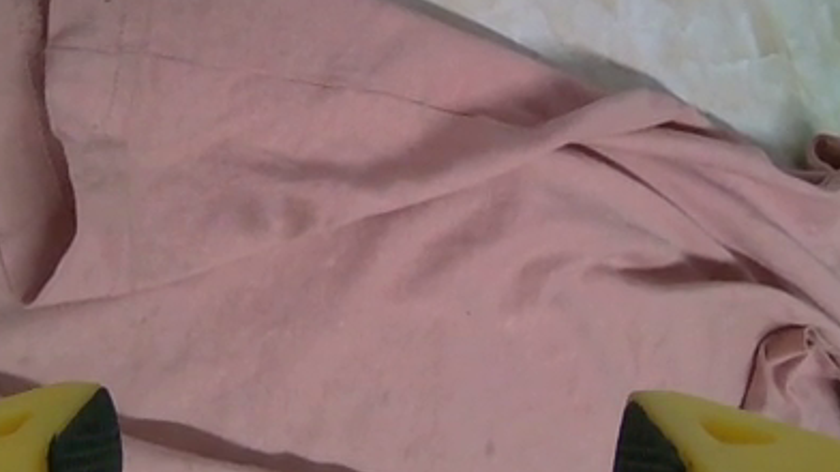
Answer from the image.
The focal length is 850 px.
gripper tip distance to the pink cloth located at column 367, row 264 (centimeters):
18.6
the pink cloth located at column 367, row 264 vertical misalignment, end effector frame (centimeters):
down by 9.3
